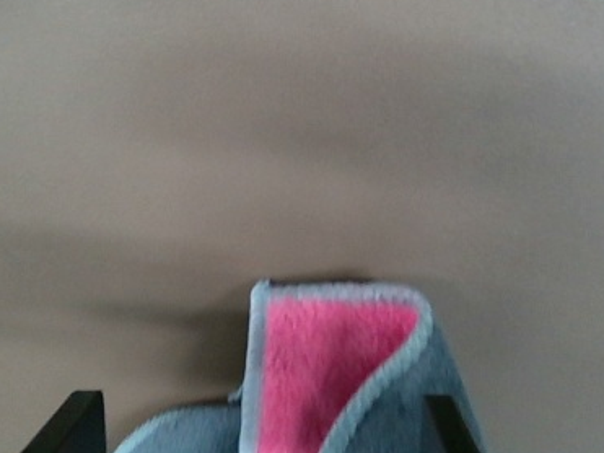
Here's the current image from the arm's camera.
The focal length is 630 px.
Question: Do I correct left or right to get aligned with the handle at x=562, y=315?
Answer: no handle in this image

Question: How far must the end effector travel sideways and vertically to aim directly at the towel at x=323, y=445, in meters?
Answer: 0.015 to the right, 0.017 down

